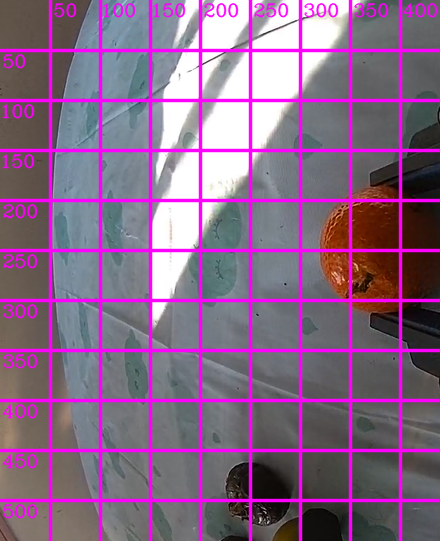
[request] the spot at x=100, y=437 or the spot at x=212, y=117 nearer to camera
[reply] The spot at x=212, y=117.
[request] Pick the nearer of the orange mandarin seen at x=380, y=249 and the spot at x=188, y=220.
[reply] The orange mandarin seen at x=380, y=249.
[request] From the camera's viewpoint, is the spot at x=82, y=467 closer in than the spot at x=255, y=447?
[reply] Nope.
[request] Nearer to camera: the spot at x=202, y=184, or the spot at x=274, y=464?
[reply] The spot at x=274, y=464.
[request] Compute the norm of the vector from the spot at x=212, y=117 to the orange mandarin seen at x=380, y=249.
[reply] 14.0 centimetres.
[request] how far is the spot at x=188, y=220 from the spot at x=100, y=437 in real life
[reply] 34.1 centimetres.
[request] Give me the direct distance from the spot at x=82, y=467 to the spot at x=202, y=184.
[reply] 80.9 centimetres.
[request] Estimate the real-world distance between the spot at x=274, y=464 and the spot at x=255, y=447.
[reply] 1.5 centimetres.
